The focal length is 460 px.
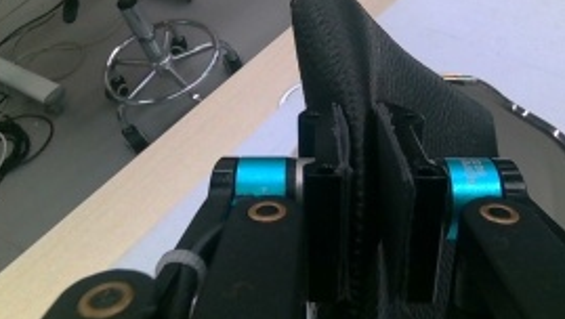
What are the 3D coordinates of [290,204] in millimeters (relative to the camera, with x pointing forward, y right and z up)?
(77, 2, -8)

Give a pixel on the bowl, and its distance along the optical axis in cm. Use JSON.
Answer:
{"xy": [561, 147], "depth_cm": 17.8}

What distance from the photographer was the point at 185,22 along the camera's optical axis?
134.8cm

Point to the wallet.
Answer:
(366, 84)

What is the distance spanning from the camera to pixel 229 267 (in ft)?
0.208

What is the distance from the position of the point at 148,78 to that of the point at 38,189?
1.264ft

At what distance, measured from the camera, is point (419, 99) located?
0.463 ft

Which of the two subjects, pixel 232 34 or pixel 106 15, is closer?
pixel 232 34

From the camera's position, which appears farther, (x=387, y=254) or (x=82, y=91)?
(x=82, y=91)

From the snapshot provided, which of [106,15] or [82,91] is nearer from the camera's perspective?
[82,91]

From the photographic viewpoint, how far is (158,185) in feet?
1.100

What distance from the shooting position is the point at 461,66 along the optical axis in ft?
1.099

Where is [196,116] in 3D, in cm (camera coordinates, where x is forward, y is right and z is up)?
(37.7, -6.9, 3.6)

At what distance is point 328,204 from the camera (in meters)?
0.084

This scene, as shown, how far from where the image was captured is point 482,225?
69 mm

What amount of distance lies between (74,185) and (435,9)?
1.038 m

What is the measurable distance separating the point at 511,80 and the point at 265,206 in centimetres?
30.1

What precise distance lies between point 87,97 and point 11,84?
0.237 m

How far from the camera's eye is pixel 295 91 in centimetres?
35.5
